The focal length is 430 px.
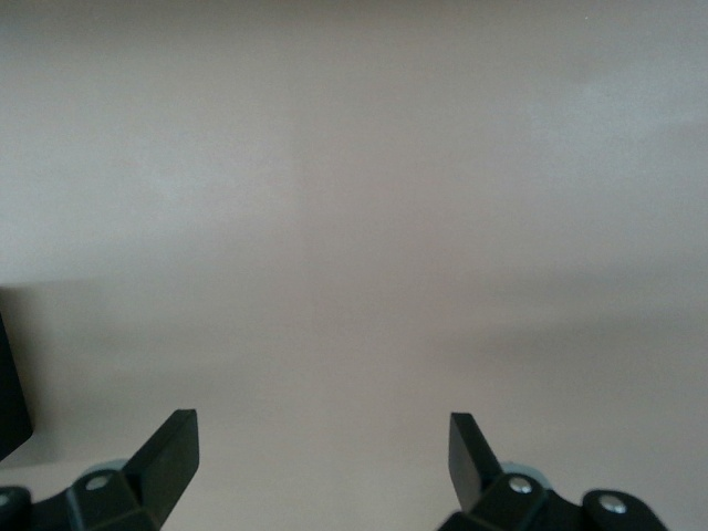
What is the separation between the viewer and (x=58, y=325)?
0.566 meters

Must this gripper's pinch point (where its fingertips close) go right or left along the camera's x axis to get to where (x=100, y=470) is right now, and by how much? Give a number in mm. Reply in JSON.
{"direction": "left", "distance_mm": 60}

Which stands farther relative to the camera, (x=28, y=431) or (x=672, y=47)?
(x=28, y=431)

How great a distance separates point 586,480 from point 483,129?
475 millimetres

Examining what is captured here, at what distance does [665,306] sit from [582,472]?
0.241 metres

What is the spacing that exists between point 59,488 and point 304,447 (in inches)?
13.82

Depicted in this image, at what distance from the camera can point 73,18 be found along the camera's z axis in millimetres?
518

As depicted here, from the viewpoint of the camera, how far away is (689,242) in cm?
52.0

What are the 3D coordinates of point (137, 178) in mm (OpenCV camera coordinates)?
(-277, -112, 539)

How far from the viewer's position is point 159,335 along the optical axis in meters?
0.562

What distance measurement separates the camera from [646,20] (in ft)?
1.614

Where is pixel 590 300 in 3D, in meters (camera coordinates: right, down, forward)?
(0.293, 0.042, 0.533)

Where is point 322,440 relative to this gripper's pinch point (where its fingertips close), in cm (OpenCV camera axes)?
(-3.5, 17.2, 40.6)

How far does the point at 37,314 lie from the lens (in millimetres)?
565

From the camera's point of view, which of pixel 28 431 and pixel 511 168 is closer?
pixel 511 168

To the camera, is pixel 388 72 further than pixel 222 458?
No

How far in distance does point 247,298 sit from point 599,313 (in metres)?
0.447

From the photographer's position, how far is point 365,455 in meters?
0.569

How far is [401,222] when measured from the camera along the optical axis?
1.746 ft

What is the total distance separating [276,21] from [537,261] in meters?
0.432

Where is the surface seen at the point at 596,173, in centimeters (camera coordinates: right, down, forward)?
(29.1, -11.4, 51.5)

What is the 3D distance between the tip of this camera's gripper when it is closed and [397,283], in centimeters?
38.5

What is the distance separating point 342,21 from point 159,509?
0.529 metres

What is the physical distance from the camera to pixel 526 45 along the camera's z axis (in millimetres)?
501

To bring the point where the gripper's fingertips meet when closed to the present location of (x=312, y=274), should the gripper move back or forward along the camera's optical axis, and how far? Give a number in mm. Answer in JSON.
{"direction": "forward", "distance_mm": 381}
